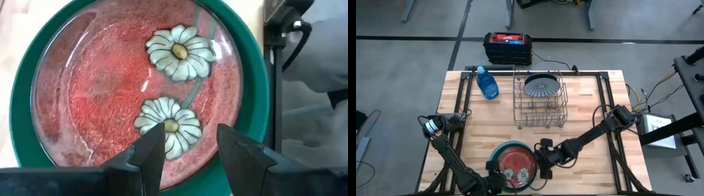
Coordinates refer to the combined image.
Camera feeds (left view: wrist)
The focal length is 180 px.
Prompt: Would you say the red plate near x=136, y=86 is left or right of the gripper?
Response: With respect to the fingers, the red plate near x=136, y=86 is located on the left.

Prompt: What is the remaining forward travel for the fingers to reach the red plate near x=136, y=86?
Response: Looking down the gripper's axis, the fingertips are behind the red plate near x=136, y=86 by 0.095 m.

